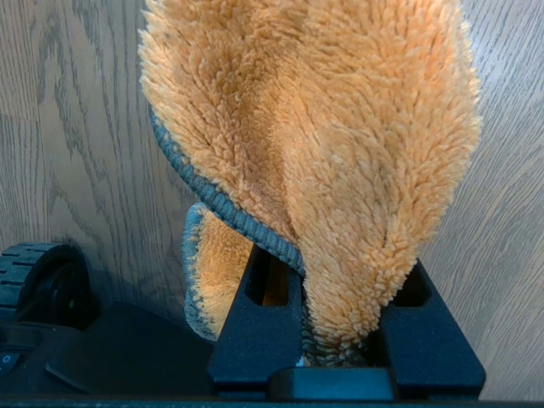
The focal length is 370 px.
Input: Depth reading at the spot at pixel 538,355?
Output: 53 centimeters
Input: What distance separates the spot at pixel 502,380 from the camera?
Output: 57 centimeters
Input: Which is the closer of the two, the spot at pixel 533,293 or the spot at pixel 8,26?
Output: the spot at pixel 8,26
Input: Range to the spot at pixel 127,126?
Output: 44 centimeters
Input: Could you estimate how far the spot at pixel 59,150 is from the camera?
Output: 46 centimeters
